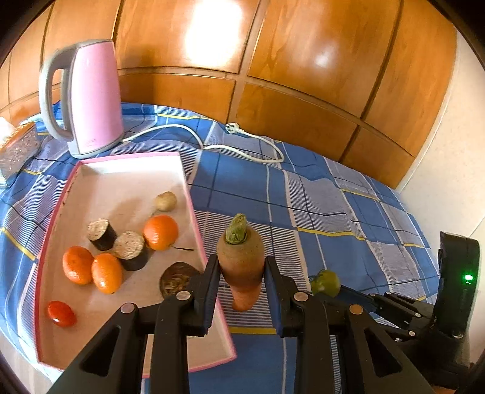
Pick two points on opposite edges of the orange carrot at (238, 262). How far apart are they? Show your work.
True size ~ 2.7 cm
Opposite edges: (221, 268), (265, 255)
Size in the image = sqrt((265 - 221)**2 + (268 - 255)**2) = 46 px
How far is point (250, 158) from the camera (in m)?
0.354
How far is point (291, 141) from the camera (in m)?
0.515
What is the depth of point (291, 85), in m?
0.396
